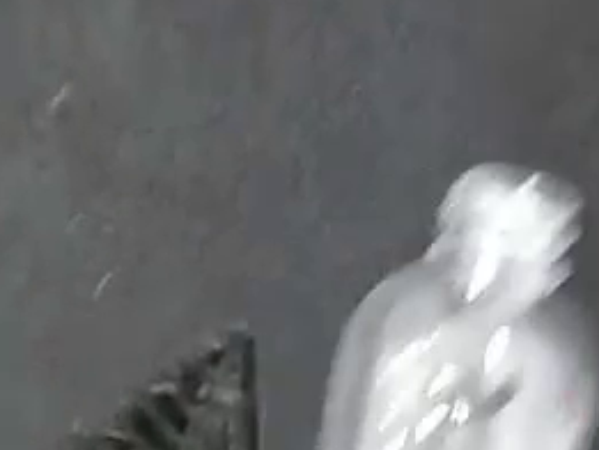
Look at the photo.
the point at x=411, y=207 z-depth	180 mm
distance from the point at x=586, y=8 to the point at x=145, y=24	71 mm
the point at x=411, y=207–the point at x=83, y=88 distance	59 mm
